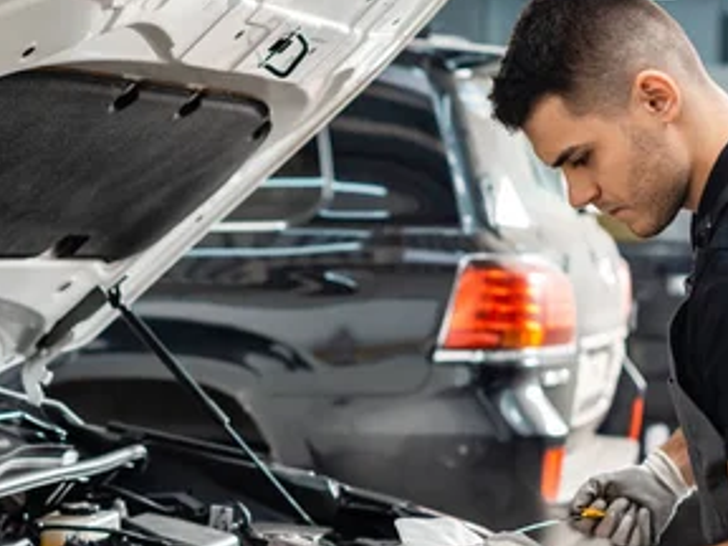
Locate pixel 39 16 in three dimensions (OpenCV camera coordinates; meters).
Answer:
(-0.38, -0.30, 2.07)

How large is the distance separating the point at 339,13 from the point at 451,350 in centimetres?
240

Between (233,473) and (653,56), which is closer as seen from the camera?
(653,56)

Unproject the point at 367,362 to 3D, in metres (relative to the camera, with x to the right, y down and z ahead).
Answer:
(0.01, 0.25, 4.97)

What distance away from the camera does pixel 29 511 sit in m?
2.96

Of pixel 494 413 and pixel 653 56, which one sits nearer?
pixel 653 56

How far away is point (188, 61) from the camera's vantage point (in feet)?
8.24

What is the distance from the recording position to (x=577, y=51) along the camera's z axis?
2051 millimetres

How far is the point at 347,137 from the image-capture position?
517 cm

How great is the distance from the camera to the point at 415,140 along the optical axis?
5.09 m

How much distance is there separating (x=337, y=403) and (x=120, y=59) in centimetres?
267

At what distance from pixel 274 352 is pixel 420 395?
1.49 feet

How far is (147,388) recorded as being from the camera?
16.6ft

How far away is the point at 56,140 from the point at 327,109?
0.55 m

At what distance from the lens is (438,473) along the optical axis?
482cm

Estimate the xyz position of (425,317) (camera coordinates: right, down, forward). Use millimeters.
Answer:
(172, 123, 4930)

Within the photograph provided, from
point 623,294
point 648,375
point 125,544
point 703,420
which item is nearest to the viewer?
point 703,420

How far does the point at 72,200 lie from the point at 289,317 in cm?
237

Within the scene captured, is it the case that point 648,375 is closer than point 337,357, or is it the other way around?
point 337,357

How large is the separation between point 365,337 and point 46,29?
292 centimetres

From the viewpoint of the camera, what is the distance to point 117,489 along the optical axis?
10.5 ft

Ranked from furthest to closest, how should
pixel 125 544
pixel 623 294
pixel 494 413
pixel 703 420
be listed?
pixel 623 294
pixel 494 413
pixel 125 544
pixel 703 420

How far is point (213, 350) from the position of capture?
509cm
